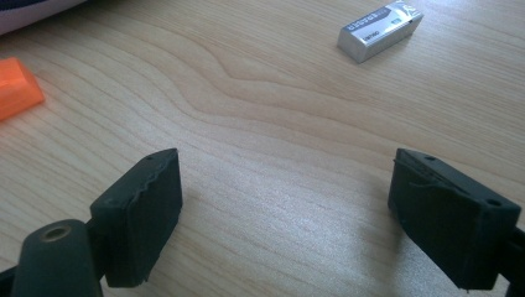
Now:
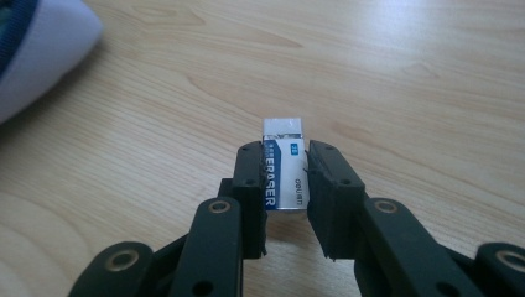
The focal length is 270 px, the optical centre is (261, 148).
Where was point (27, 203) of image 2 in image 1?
[162, 30]
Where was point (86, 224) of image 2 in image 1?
[213, 47]
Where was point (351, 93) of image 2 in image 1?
out of view
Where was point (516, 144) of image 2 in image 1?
out of view
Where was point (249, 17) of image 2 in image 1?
out of view
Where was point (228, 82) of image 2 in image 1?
out of view
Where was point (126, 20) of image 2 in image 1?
out of view
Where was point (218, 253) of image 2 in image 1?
on the gripper
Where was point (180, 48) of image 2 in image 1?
out of view
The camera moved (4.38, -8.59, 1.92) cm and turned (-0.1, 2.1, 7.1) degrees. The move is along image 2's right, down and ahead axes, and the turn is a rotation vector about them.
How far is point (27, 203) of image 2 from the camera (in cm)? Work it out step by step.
Same point in image 1: (162, 30)
Lens distortion: small
Without the rotation = (162, 30) rotated by (0.1, -2.1, -7.1) degrees = (136, 42)
Parallax in y = 42 - 203 = -161 px
Pixels from centre = 42 - 148 = -106 px
Depth = (focal length * move down - pixels from centre * move ahead) / parallax = (270 * (-8.59) - (-106) * 1.92) / (-161) = (-2319.3 - (-203.52)) / (-161) = -2115.78 / (-161) = 13.1 cm
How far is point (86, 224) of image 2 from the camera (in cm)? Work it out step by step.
Same point in image 1: (213, 47)
Lens distortion: small
Without the rotation = (213, 47) rotated by (0.1, -2.1, -7.1) degrees = (190, 53)
Parallax in y = 53 - 224 = -171 px
Pixels from centre = 53 - 148 = -95 px
Depth = (focal length * move down - pixels from centre * move ahead) / parallax = (270 * (-8.59) - (-95) * 1.92) / (-171) = (-2319.3 - (-182.4)) / (-171) = -2136.9 / (-171) = 12.5 cm
